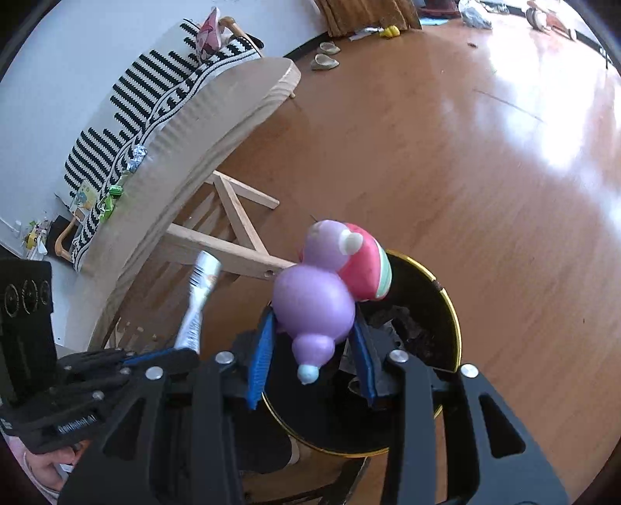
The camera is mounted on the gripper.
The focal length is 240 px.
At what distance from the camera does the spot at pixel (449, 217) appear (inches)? 20 in.
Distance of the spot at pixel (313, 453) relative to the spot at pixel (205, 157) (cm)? 61 cm.
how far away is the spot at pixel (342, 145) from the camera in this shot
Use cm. 78 cm.
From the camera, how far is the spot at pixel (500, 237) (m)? 0.42 m.
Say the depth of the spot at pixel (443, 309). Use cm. 23 cm.
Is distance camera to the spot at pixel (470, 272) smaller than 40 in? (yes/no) Yes.
